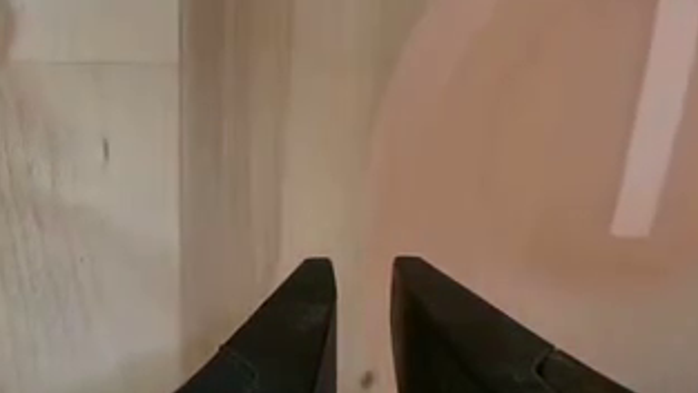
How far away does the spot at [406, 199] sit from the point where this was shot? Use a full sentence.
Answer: The estimated depth of the spot at [406, 199] from the camera is 18.7 centimeters.
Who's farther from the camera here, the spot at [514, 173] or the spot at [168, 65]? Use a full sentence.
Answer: Between the spot at [514, 173] and the spot at [168, 65], the more distant from the lens is the spot at [514, 173].
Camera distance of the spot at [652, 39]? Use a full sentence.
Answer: The z-distance from the camera to the spot at [652, 39] is 18.1 centimeters.
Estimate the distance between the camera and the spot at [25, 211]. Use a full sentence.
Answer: The spot at [25, 211] lies at roughly 16.7 centimeters from the camera.
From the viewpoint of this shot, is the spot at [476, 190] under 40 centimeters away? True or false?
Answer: True
